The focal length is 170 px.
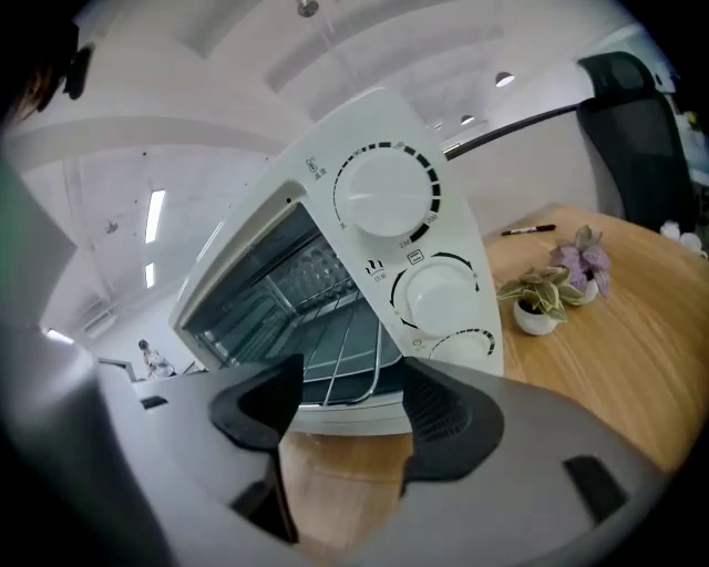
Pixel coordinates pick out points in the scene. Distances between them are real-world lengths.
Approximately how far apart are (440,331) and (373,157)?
10.1 centimetres

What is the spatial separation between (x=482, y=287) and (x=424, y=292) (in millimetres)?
39

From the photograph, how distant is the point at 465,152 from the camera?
1.047ft

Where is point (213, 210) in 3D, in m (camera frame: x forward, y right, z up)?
(3.213, -3.468, 1.606)

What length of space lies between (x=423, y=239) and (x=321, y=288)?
0.347 m

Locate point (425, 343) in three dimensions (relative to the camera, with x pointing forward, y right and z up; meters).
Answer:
(0.109, 0.051, -0.048)

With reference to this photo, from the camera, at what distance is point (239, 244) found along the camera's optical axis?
0.351ft

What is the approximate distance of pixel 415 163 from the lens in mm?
64

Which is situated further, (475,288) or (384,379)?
(384,379)

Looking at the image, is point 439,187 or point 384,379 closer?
point 439,187

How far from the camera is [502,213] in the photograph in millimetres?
353

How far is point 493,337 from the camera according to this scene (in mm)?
98

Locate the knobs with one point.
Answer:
(383,199)

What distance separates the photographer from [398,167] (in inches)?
2.58

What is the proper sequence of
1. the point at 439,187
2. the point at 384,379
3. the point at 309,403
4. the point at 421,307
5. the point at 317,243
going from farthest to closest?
the point at 317,243 → the point at 309,403 → the point at 384,379 → the point at 421,307 → the point at 439,187

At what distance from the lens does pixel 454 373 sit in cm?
6.4

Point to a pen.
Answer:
(531, 229)

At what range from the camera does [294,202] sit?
0.301 ft

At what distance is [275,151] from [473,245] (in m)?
2.184

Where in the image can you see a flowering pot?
[548, 292]
